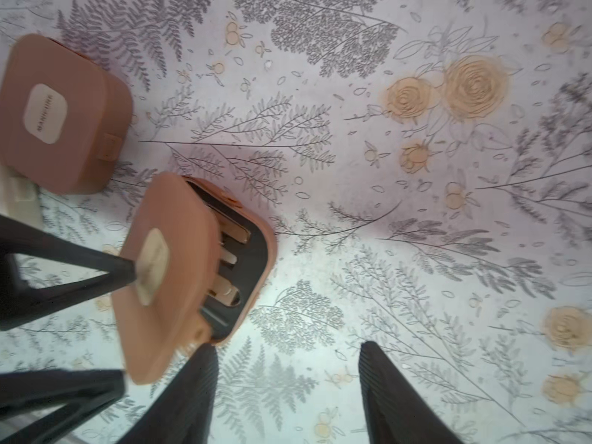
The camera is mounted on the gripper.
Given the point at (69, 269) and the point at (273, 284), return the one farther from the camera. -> point at (69, 269)
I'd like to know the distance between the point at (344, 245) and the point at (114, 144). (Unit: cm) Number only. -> 20.9
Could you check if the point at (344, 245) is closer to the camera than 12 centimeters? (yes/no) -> No
